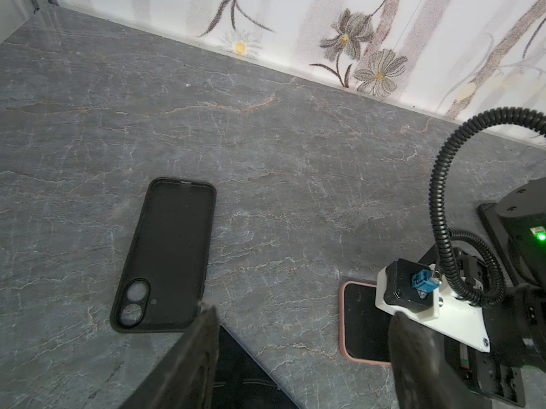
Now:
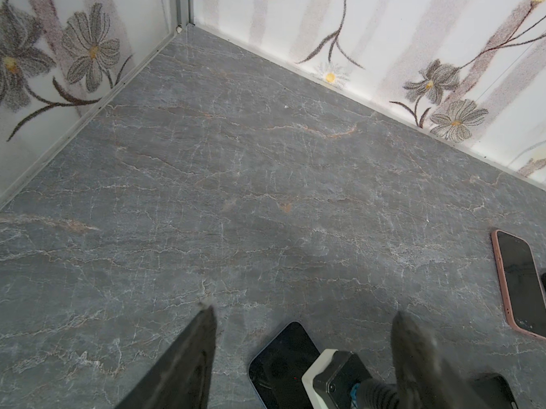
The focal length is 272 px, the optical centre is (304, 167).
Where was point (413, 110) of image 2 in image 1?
[336, 70]
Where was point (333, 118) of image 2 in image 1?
[246, 89]
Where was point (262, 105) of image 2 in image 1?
[157, 87]
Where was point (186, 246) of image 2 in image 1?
[61, 272]
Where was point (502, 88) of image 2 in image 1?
[415, 31]
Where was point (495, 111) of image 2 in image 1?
[414, 57]
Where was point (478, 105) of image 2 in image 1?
[396, 53]
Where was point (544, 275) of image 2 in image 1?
[479, 207]
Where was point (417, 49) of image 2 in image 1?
[323, 0]
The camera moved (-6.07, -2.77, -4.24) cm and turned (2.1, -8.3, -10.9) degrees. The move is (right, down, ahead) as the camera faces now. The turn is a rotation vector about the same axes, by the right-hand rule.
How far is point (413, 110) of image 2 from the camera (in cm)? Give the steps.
In image 1: (336, 70)
Lens distortion: small, but non-square pixels can throw off triangulation
Estimated depth ~ 59.2 cm
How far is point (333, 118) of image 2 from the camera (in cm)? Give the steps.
In image 1: (246, 89)
Lens distortion: small
Without the rotation = (246, 89) rotated by (-2.1, 8.3, 10.9) degrees = (301, 95)
Shift in x = 301 - 333 = -32 px
Pixels from centre = 301 - 304 = -3 px
Depth = (focal length * move right - pixels from centre * move ahead) / shift = (272 * (-6.07) - (-3) * (-4.24)) / (-32) = (-1651.04 - 12.72) / (-32) = -1663.76 / (-32) = 52.0 cm
